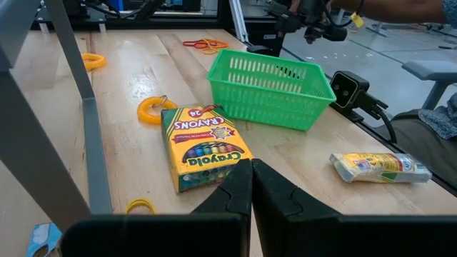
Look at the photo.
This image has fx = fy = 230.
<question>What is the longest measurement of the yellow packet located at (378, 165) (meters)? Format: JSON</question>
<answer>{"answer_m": 0.101}</answer>
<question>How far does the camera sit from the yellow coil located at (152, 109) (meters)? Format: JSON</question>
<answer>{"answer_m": 0.301}</answer>
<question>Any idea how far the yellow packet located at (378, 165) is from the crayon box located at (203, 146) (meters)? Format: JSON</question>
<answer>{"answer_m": 0.180}</answer>
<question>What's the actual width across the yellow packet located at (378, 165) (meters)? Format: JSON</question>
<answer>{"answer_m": 0.032}</answer>
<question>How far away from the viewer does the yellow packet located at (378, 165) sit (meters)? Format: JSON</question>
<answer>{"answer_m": 0.237}</answer>
